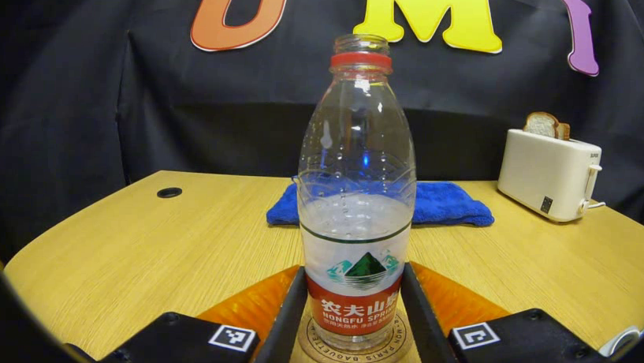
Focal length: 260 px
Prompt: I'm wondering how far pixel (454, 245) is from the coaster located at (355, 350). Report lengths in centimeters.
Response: roughly 20.6 cm

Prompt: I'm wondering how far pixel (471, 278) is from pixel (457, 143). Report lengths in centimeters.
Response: roughly 35.5 cm

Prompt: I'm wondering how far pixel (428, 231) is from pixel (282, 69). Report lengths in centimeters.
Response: roughly 43.9 cm

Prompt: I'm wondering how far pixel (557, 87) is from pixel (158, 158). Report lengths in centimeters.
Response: roughly 107.4 cm

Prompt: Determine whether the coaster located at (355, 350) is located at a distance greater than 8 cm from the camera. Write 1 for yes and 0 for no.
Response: 1

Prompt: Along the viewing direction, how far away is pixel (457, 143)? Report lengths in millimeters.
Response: roughly 465 mm

